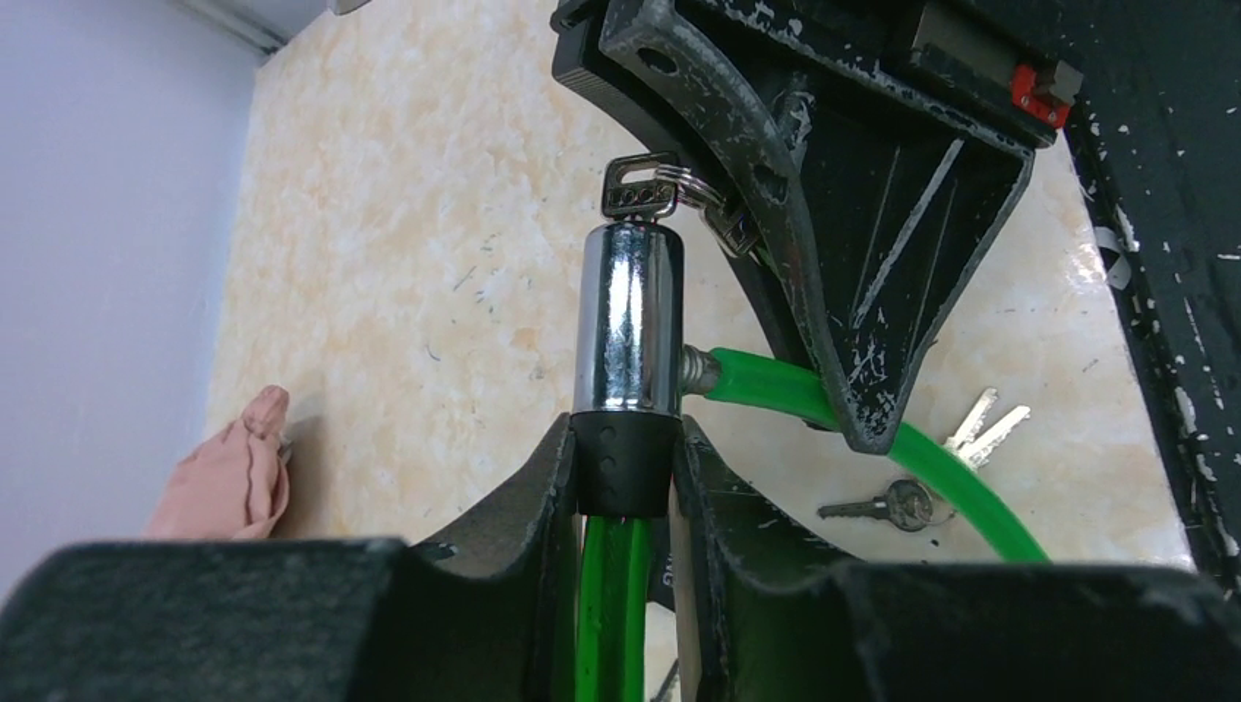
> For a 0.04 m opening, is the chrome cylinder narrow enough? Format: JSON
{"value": true}
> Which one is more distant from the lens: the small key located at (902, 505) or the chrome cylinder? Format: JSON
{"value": "small key"}
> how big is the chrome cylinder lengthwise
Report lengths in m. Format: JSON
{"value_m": 0.038}
